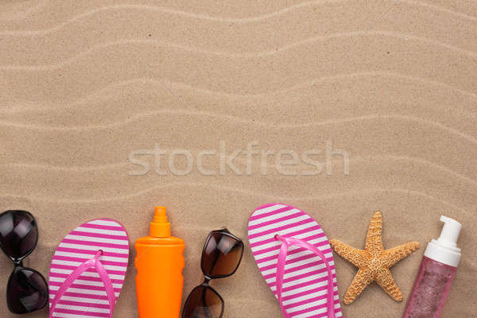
From the viewpoint of this shot, is the orange bottle cap under 430 millimetres away?
no
Tell me the distance from the viewpoint to the dried starfish arm at <374, 234>. Measure in mm. Roughly is fine.
790 millimetres
What distance separates the point at <54, 178> from the camera (mm)? Roughly is fine.
792 millimetres
From this vantage point, how far off is the starfish (mm)? Roughly is fine.
785 millimetres
Need depth of the white nozzle at <446, 243> from the camera. Measure in mm. Roughly is fine.
770 millimetres
How far off is the sunglasses lens at <26, 291> from whoever took this picture (mm)? Roughly is fine.
772 millimetres
What's the depth to the point at <446, 151> (mm)? Roughly is fine.
804 millimetres
Straight-line distance, the starfish at <373, 261> to the dried starfish arm at <374, 234> (mm)? Roughly is fine.
36 millimetres
